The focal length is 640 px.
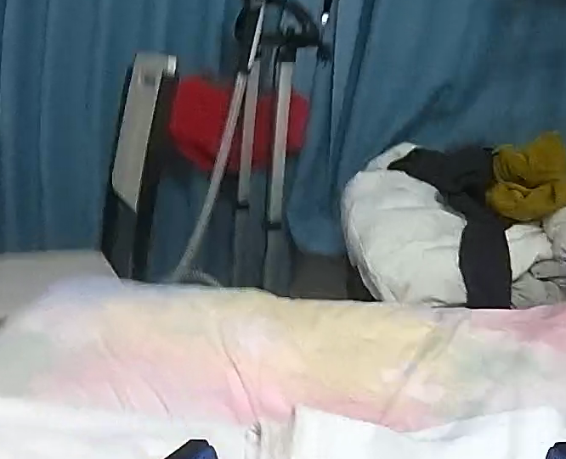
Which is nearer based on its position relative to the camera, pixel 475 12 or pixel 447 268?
pixel 447 268

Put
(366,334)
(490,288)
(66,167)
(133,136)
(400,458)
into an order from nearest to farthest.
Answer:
1. (400,458)
2. (366,334)
3. (490,288)
4. (133,136)
5. (66,167)

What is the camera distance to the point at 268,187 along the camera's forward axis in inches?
67.79

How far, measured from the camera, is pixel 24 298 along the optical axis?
4.649ft

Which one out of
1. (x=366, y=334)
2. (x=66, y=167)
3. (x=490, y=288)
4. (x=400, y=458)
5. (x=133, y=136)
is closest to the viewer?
(x=400, y=458)

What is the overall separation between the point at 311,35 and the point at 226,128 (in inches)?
13.34

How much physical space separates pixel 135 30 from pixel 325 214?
79.6 cm

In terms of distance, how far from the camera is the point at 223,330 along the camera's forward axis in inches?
31.13

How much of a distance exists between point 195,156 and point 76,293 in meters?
0.95

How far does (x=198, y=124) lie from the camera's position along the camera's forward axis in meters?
1.71

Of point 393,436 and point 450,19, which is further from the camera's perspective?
point 450,19

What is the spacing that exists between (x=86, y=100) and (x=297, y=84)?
646 mm

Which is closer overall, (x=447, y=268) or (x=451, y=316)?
(x=451, y=316)

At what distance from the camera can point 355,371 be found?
0.76 m

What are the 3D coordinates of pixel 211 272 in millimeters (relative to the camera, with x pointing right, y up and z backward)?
(-213, -125, -1880)

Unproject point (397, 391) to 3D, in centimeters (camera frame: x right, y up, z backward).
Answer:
(13.2, -19.0, -71.9)

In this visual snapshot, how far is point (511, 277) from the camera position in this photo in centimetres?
132.6

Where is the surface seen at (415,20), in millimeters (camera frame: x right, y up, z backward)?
(356, 602, -1720)

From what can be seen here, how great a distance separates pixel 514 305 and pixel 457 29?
84.6 centimetres

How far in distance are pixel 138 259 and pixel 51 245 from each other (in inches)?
26.51

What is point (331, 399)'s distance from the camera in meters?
0.69

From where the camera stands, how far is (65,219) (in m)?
1.98

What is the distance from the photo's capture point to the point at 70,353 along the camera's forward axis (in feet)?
2.39
